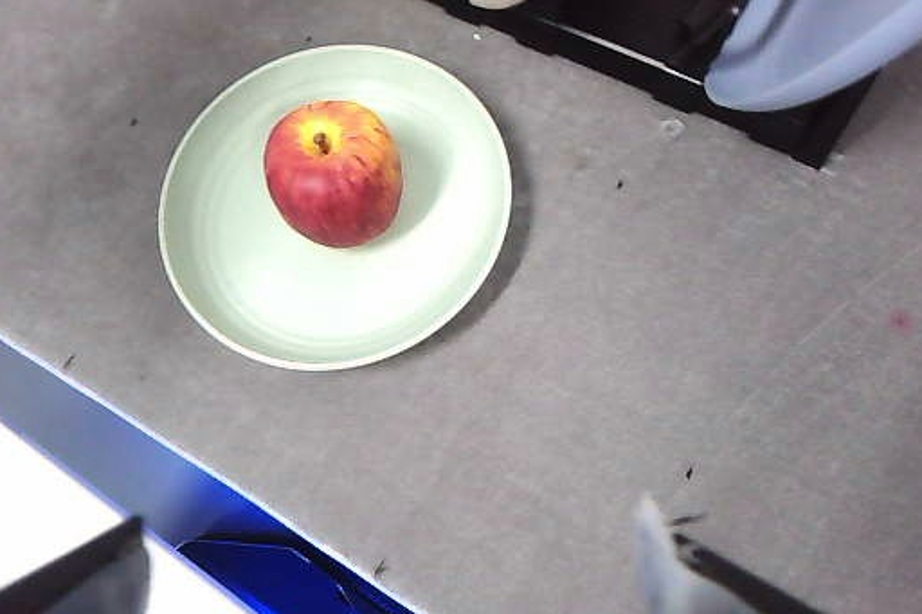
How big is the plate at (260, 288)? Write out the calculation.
Physical size: about 19.8 cm
Edges: (159, 208), (510, 208)
Apparent size = 510 - 159 = 351 px
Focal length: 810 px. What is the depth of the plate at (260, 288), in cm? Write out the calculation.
Distance = focal length * physical size / apparent size = 810 * 19.8 / 351 = 45.7 cm
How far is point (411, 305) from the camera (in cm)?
44.7
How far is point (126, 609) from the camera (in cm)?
11.7
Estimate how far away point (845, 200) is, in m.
0.435
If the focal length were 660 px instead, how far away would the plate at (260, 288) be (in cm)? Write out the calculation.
Distance = focal length * physical size / apparent size = 660 * 19.8 / 351 = 37.2 cm
